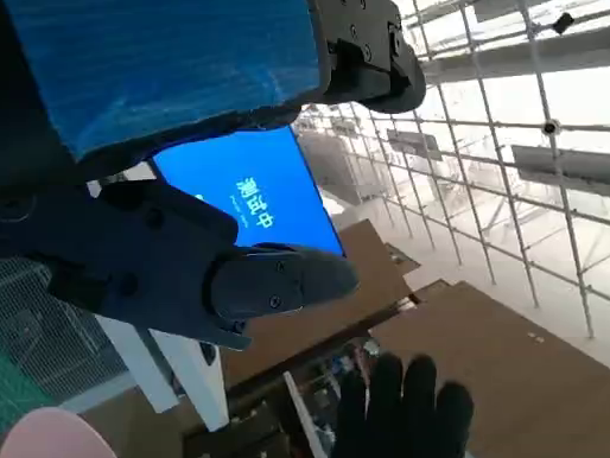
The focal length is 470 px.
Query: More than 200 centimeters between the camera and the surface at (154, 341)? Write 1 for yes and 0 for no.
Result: 0
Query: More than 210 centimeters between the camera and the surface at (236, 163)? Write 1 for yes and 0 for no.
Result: 0
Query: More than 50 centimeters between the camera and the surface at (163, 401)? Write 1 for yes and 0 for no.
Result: 1
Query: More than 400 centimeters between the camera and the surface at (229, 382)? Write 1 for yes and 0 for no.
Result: 0
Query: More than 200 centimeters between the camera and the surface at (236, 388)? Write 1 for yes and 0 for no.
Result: 1
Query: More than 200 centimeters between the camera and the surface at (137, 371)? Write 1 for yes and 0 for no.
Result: 0
